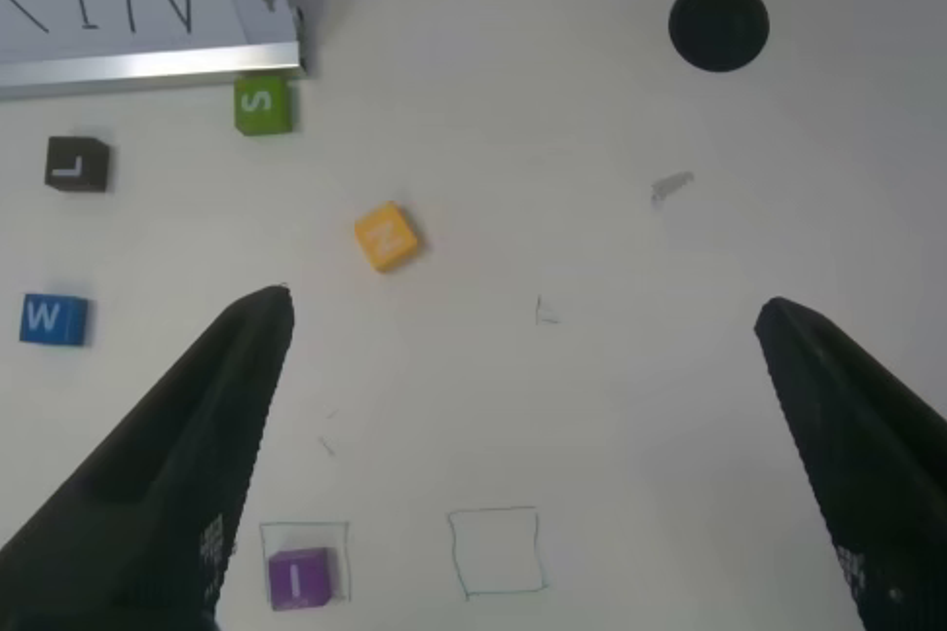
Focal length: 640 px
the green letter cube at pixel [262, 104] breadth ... 3.0 cm
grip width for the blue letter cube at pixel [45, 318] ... 3.4 cm
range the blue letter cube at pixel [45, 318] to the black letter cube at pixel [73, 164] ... 9.3 cm
